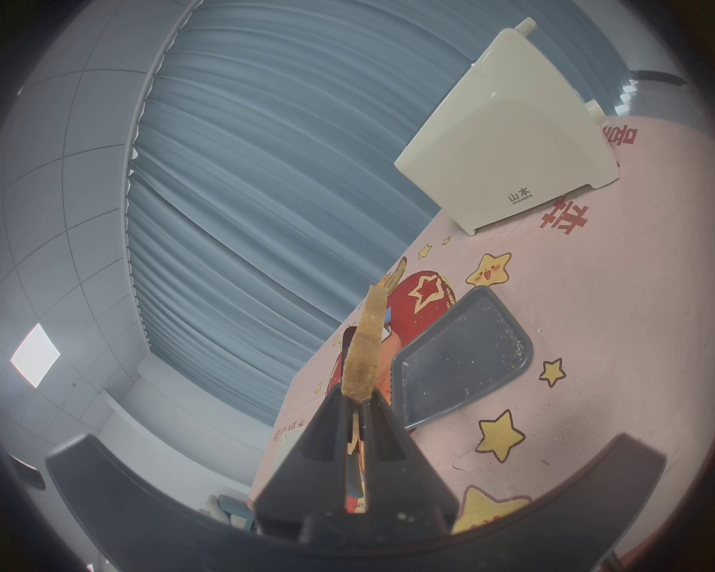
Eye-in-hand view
* **depth reading for the spot at pixel 412,215 (centimeters):** 90.3
* **the spot at pixel 222,147 camera range (centimeters):** 78.6
* **spatial distance the spot at pixel 412,215 to the spot at pixel 197,281 (centimeters):** 160.7
* **the spot at pixel 402,367 z distance from camera (centimeters):** 23.7
* **the spot at pixel 459,308 distance to camera (centimeters):** 19.9
* **nearer to lens (the spot at pixel 288,368 / the spot at pixel 419,179):** spot at pixel 419,179
* **d(the spot at pixel 288,368, the spot at pixel 419,179) (centimeters):** 187.3
